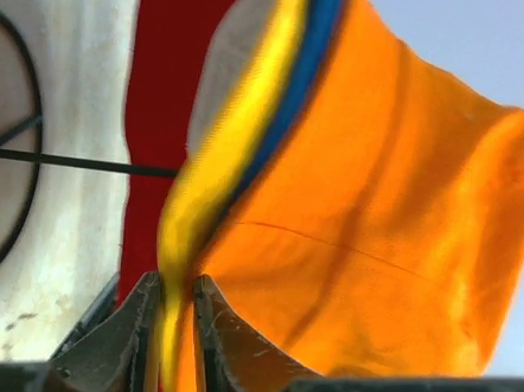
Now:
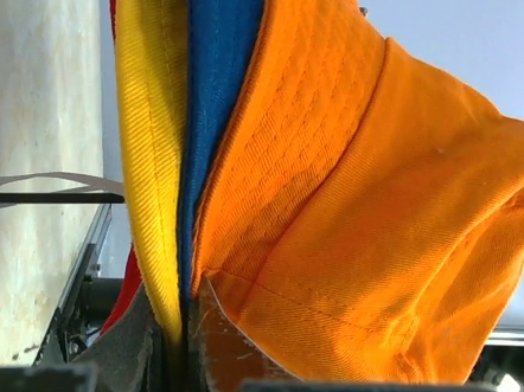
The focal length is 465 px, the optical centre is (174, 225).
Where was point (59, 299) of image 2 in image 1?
[83, 313]
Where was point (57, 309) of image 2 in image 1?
[79, 323]
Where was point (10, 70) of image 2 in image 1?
[67, 69]
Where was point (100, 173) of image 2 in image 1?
hidden
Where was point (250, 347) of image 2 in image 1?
on the gripper
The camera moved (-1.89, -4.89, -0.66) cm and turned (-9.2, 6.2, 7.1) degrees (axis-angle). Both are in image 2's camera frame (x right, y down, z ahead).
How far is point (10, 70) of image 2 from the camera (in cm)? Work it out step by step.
Match in image 1: (67, 69)
Lens distortion: small
Corrected for the turn = (67, 69) rotated by (9.2, -6.2, -7.1) degrees = (-23, -7)
Shift in y = -7 - 70 = -77 px
Pixels from centre = -7 - 225 = -232 px
Depth = (focal length * move down - pixels from centre * move ahead) / shift = (465 * (-4.89) - (-232) * (-0.66)) / (-77) = (-2273.85 - 153.12) / (-77) = -2426.97 / (-77) = 31.5 cm
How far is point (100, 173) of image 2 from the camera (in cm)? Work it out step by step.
Match in image 1: hidden, so can't triangulate
Estimated depth: about 71.9 cm
